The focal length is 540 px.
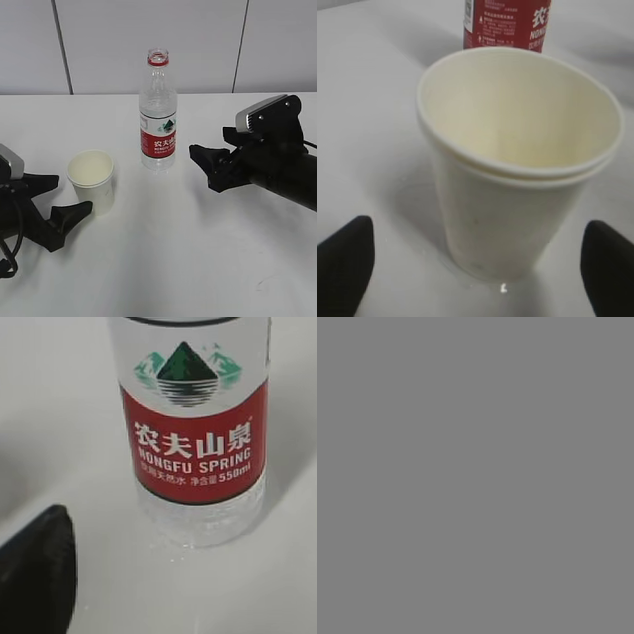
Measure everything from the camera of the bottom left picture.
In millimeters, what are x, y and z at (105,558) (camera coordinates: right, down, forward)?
(-25, 40, 270)

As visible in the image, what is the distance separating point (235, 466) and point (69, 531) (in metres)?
0.12

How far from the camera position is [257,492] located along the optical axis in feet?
0.83

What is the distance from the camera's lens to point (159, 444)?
0.714 ft

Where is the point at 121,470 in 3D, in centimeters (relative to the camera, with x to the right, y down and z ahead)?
(-2.1, -0.3, 31.1)

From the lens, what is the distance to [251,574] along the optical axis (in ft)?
0.83

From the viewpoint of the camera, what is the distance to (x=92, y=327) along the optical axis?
1.389 feet

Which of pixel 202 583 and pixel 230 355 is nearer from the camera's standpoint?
pixel 230 355

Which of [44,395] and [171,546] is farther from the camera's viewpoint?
[44,395]

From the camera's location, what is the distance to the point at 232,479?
22.9 centimetres

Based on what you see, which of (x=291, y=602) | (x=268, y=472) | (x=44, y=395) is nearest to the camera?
(x=291, y=602)

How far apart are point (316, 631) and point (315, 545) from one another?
0.04 m

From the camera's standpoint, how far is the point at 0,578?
9.2 centimetres

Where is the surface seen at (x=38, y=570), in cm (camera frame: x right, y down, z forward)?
(-2.1, 1.7, 10.3)

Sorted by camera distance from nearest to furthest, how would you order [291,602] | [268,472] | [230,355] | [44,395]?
[230,355]
[291,602]
[268,472]
[44,395]

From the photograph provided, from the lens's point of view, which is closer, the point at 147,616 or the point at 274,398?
the point at 147,616

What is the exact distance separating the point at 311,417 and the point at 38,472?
16.5 centimetres

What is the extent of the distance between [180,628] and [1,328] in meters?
0.30

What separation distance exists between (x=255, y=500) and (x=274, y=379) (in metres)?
0.13

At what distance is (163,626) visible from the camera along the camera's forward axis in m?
0.24

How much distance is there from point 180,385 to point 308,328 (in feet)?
0.79

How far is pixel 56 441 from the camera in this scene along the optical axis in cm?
33.4

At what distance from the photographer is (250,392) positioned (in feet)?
0.66
